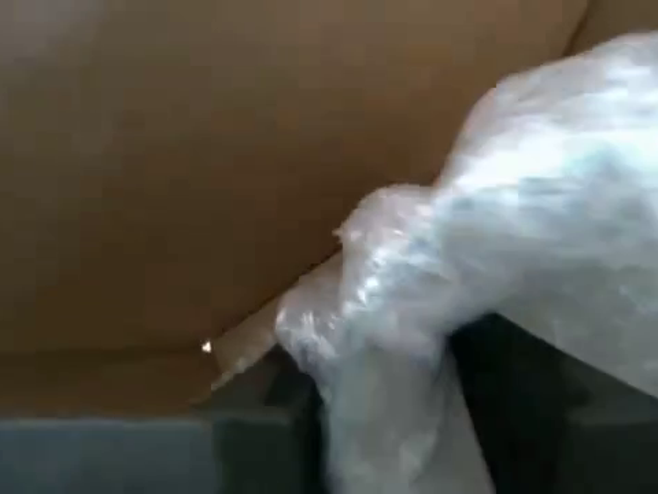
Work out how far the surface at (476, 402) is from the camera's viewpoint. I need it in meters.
Approximately 0.088 m.
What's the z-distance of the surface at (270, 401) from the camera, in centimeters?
I'd estimate 6.0 cm.
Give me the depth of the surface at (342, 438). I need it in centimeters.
About 8.5 cm from the camera.
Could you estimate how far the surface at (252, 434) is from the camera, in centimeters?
4.2 cm, roughly.
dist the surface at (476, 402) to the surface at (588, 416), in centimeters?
Just about 3.6 cm.
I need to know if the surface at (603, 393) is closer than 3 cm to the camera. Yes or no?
no
